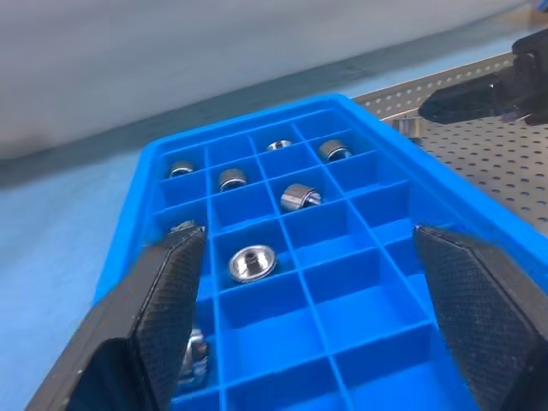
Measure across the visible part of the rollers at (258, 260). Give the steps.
Physical size ≈ 3.4 cm
Edge pixels: (228, 268), (276, 257)
Size in the image = sqrt((276 - 228)^2 + (268 - 257)^2) = 49 px
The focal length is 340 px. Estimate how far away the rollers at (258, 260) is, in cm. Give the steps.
Depth = focal length * physical size / size in the image = 340 * 3.4 / 49 = 23.6 cm
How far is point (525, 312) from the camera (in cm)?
6.1
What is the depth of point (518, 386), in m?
0.06
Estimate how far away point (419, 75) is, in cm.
55.3
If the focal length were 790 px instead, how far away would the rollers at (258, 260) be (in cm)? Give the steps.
Depth = focal length * physical size / size in the image = 790 * 3.4 / 49 = 54.8 cm
